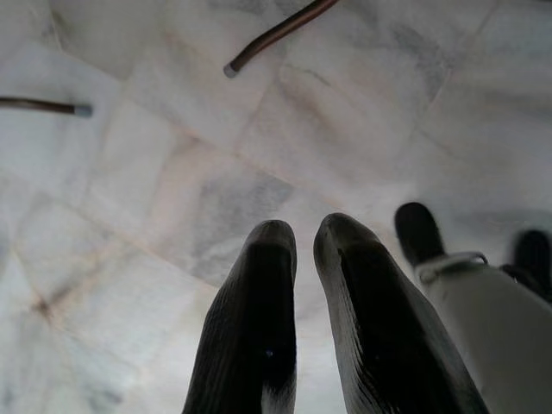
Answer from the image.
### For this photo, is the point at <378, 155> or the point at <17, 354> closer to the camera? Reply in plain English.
Weighing the point at <378, 155> against the point at <17, 354> for camera distance, the nearer is the point at <378, 155>.

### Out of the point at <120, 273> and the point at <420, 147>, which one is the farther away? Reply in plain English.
Depth comparison of the point at <120, 273> and the point at <420, 147>: the farther is the point at <120, 273>.

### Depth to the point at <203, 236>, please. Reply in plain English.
Relative to the camera, the point at <203, 236> sits at a depth of 70.8 cm.

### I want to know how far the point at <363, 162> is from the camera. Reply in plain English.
Measured from the camera, the point at <363, 162> is 65.5 cm away.

